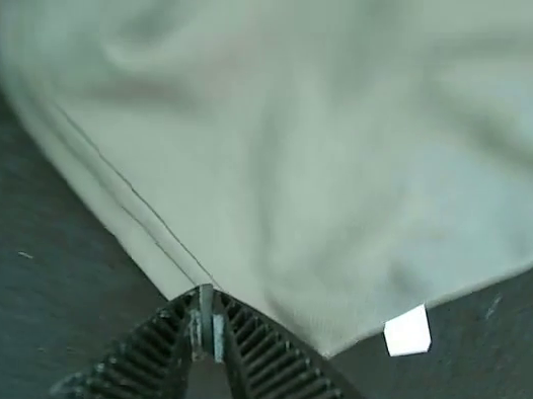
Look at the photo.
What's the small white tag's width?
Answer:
My estimate is 19 mm.
